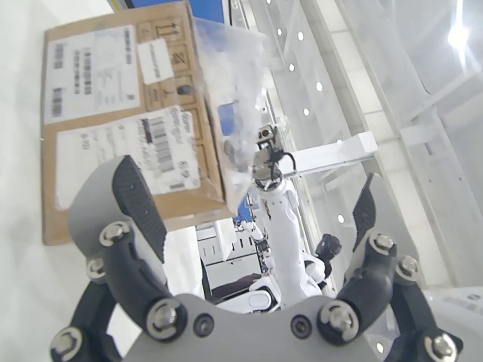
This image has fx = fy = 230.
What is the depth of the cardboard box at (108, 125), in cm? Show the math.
Physical size ≈ 16.1 cm
Endpoints: (42, 136), (209, 110)
Apparent size = √((209 - 42)² + (136 - 110)²) = 169 px
Depth = focal length · physical size / apparent size = 230 · 16.1 / 169 = 21.9 cm
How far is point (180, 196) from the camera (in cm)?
20.7
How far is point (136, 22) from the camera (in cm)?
23.6
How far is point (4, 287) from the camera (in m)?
0.151
